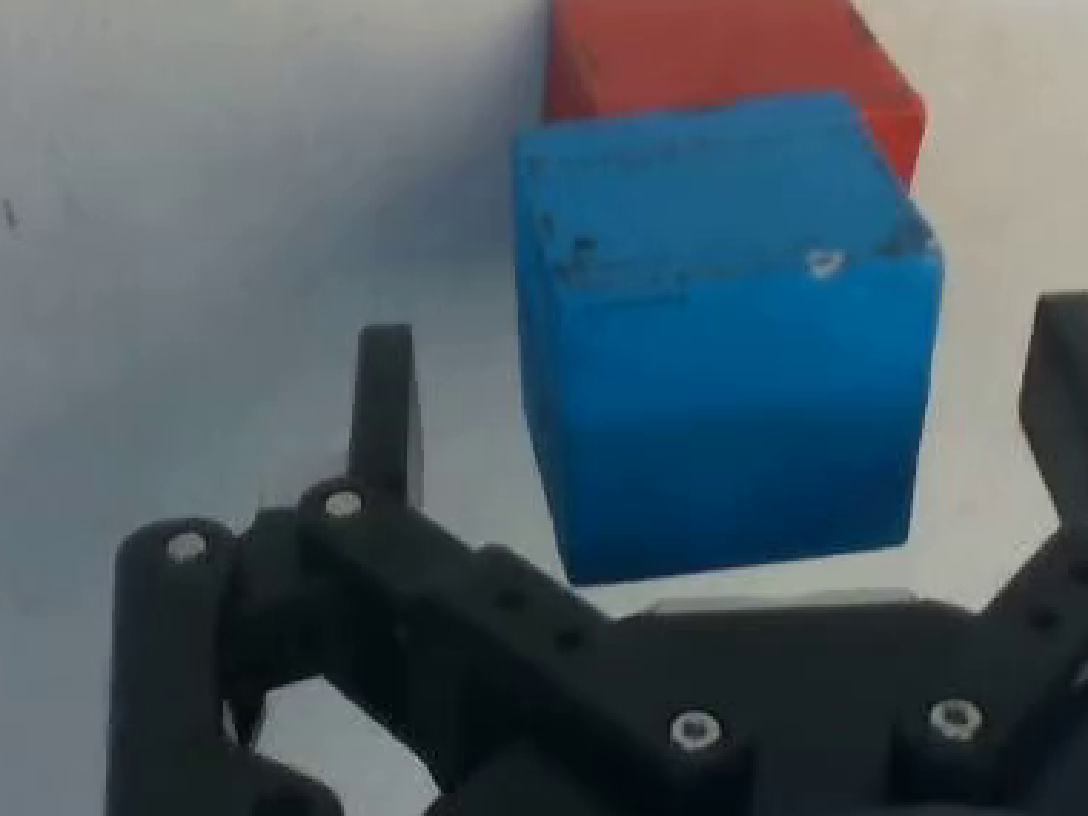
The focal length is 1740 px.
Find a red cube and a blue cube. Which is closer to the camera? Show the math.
Red cube: pixel (731, 61), depth ≈ 27.2 cm
Blue cube: pixel (731, 322), depth ≈ 20.2 cm
Comparison: 20.2 < 27.2
Closer to the camera: blue cube
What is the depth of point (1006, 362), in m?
0.357
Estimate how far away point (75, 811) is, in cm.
40.5
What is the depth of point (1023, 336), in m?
0.353
